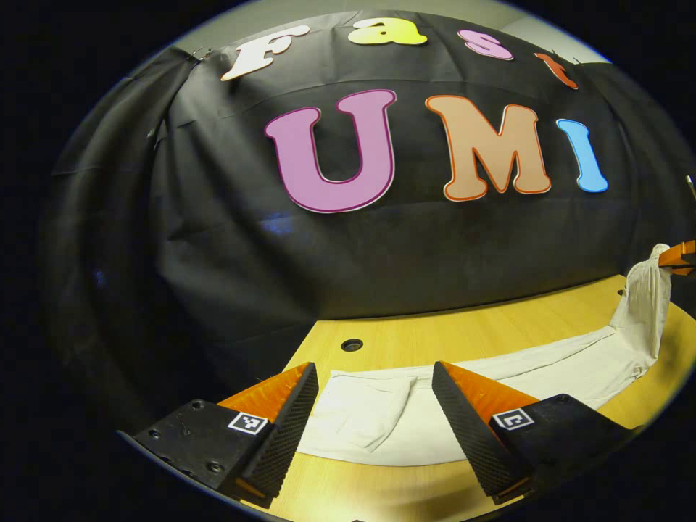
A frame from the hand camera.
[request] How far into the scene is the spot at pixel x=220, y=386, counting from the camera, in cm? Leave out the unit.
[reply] 61.4
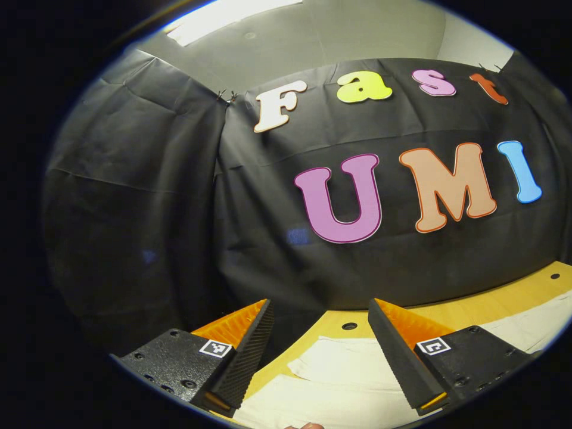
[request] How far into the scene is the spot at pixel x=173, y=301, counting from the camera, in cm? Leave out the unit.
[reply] 57.4
